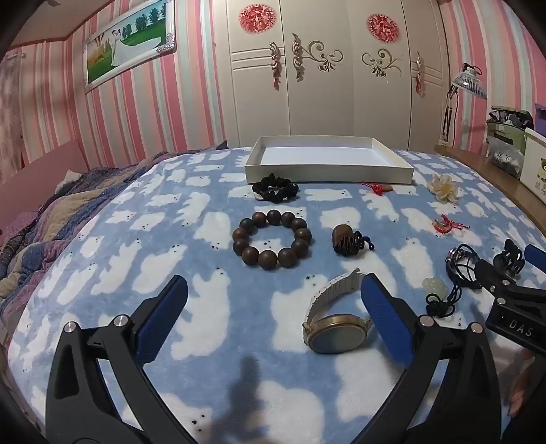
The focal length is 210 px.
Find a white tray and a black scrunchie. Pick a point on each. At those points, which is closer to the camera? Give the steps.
White tray: at (296, 157), depth ≈ 48.5 cm
Black scrunchie: at (287, 188), depth ≈ 32.3 cm
Depths: 32.3 < 48.5
Answer: black scrunchie
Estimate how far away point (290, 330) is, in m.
0.151
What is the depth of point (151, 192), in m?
0.395
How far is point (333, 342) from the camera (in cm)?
12.5
